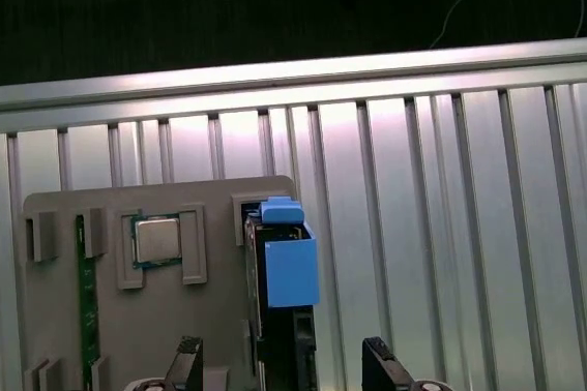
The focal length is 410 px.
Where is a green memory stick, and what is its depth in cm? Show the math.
Pixel: (87, 304)
Edge pixels: (84, 227), (92, 381)
Apparent size = √((92 - 84)² + (381 - 227)²) = 154 px
Physical size ≈ 10.9 cm
Depth = focal length × physical size / apparent size = 410 × 10.9 / 154 = 29.0 cm
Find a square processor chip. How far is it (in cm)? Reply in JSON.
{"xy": [158, 240], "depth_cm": 30.0}
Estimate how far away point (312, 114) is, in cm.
33.2
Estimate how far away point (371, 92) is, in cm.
32.9
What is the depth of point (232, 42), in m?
1.138
